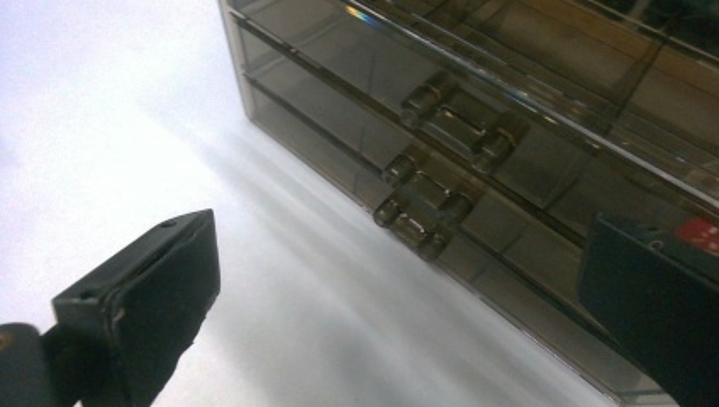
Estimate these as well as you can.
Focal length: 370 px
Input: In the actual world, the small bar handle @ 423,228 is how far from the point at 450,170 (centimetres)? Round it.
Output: The small bar handle @ 423,228 and the point at 450,170 are 4 centimetres apart.
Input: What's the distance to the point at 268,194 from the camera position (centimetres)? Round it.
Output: The point at 268,194 is at a depth of 19 centimetres.
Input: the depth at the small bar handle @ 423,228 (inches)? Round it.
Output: Looking through the camera, the small bar handle @ 423,228 is about 6 inches away.
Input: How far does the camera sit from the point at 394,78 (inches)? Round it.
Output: The distance from the camera to the point at 394,78 is 5 inches.
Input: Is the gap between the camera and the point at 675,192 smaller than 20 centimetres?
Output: yes
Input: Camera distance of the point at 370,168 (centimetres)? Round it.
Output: The camera is separated from the point at 370,168 by 16 centimetres.
